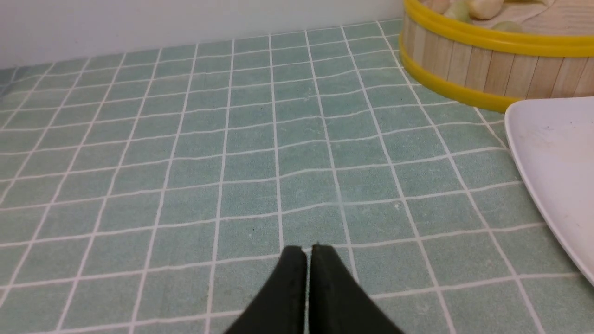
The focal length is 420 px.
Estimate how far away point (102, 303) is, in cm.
27.3
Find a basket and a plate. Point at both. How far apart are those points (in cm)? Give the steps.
Basket: pixel (492, 68), depth ~ 36.4 cm
Plate: pixel (549, 124), depth ~ 34.4 cm
Offset in the image plane ~ 6.3 cm
Depth offset = 36.4 - 34.4 = 2.0 cm
Distance = sqrt(offset in the image plane**2 + depth offset**2) = sqrt(6.3**2 + 2.0**2) = 6.6 cm
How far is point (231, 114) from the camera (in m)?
0.42
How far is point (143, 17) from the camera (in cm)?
53.3
